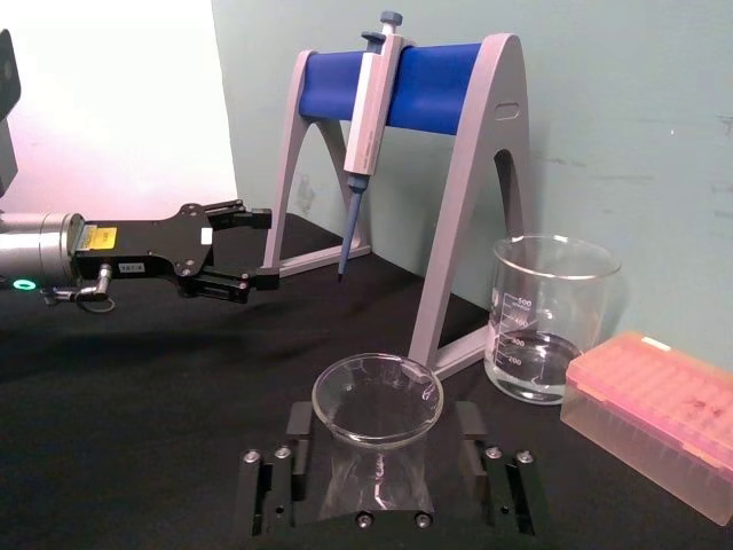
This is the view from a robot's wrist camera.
Does the point at column 567, row 101 lie farther from the camera than the point at column 317, row 151? Yes or no?
=> no
Does the point at column 376, row 305 lie farther from the camera than the point at column 617, row 93? Yes or no?
=> yes
Does the point at column 564, row 384 lie farther from the camera than the point at column 157, row 482? Yes or no?
=> yes
From where this photo was taken, how far away is the point at column 376, row 497 (inches)?
=> 5.6 inches
